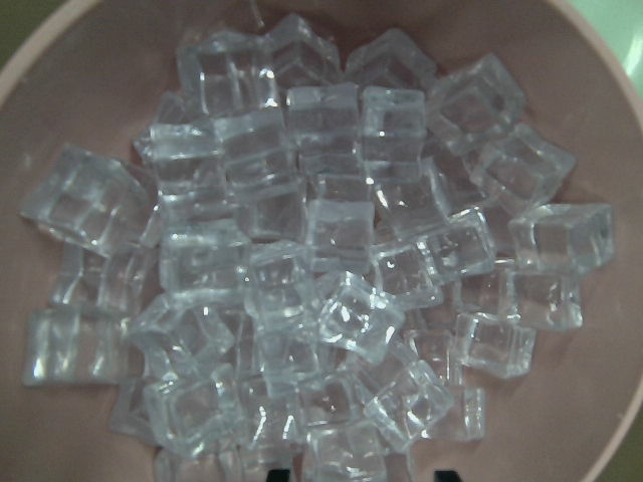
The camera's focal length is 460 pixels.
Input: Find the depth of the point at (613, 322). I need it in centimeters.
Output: 15 cm
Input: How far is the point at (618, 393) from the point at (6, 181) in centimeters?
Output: 19 cm
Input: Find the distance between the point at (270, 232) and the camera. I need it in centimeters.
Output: 16 cm
